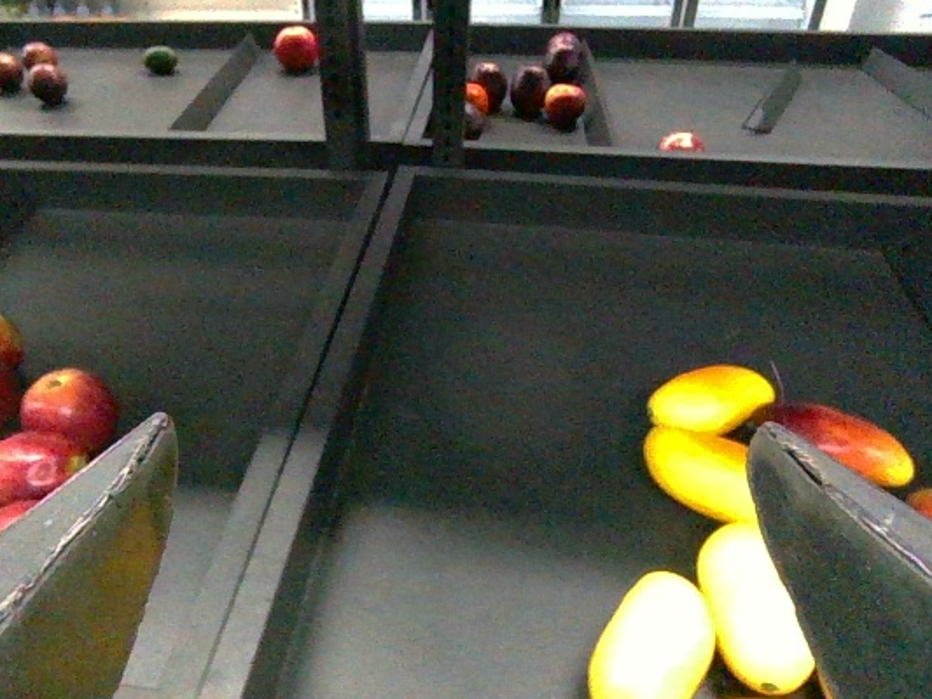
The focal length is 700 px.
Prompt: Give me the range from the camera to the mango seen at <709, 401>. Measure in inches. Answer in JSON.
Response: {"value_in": 22.9}

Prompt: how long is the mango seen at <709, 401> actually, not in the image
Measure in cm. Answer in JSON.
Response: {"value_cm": 10.7}

